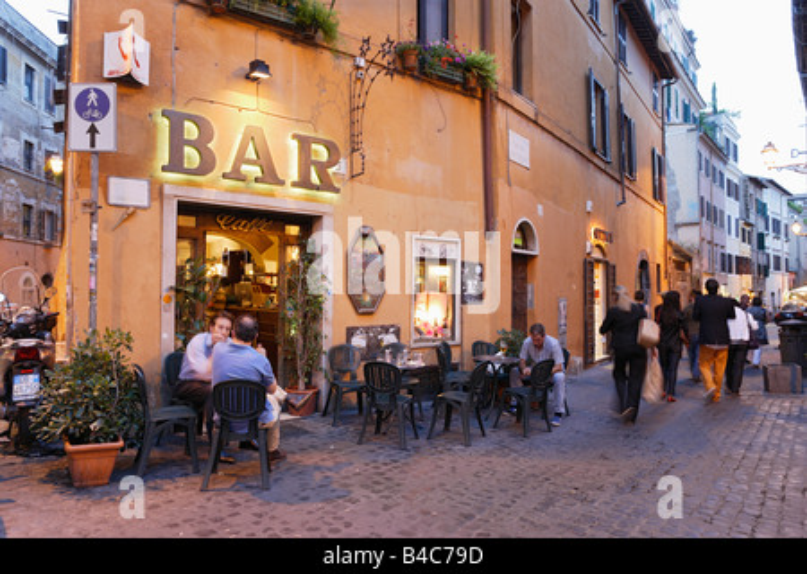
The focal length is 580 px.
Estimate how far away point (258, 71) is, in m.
6.848
